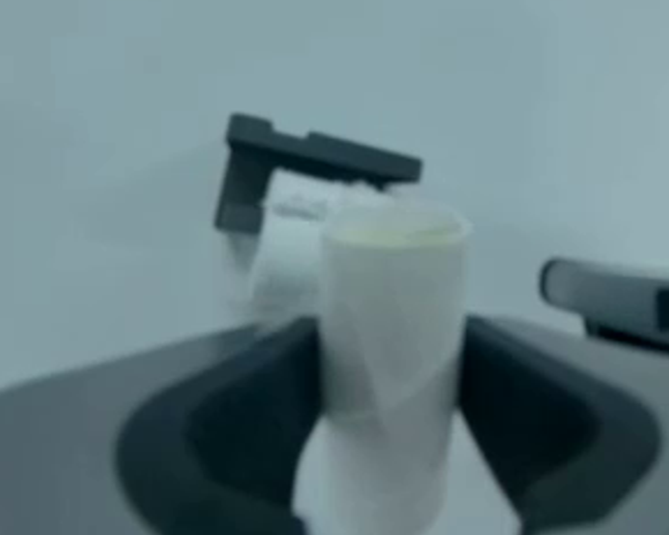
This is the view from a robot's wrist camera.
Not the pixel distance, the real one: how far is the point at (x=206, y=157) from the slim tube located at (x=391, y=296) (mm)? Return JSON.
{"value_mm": 305}
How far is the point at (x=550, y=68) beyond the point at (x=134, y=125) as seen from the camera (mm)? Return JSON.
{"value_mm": 102}
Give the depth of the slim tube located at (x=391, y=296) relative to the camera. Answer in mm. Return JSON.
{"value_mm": 75}
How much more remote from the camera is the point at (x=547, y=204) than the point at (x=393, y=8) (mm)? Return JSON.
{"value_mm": 104}
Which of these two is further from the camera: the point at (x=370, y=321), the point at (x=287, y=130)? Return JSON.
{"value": "point at (x=287, y=130)"}
